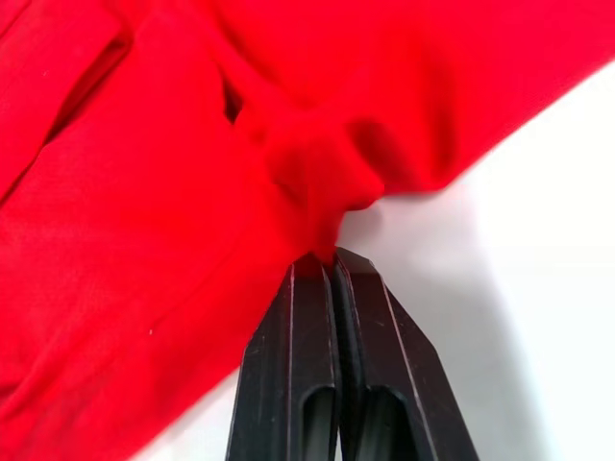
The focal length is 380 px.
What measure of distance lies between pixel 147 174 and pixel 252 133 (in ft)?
0.12

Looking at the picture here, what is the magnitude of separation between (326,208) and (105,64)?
10.6 cm

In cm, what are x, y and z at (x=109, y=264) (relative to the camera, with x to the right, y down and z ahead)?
(-6.0, 1.1, 11.2)

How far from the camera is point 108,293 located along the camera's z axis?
110mm

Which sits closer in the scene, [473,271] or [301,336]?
[301,336]

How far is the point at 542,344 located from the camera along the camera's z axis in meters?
0.09

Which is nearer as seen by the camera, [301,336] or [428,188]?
[301,336]

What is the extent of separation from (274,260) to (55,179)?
8.2cm

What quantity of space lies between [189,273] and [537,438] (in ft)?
0.30

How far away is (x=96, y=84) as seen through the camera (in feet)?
0.45

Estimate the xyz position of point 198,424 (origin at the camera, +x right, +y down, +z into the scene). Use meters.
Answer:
(-0.031, 0.055, 0.104)

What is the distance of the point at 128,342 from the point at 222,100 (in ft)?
0.25

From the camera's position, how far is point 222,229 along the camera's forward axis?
107mm

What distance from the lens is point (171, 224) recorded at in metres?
0.11

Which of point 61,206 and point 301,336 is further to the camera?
point 61,206

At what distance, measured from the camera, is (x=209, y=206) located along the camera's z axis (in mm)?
110

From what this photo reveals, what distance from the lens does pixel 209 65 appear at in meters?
0.12

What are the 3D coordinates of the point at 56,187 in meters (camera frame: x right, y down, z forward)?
(-0.083, -0.013, 0.122)

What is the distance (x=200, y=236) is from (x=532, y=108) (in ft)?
0.30

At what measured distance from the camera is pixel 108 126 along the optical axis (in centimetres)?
12.6

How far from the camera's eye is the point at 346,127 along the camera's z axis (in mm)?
87
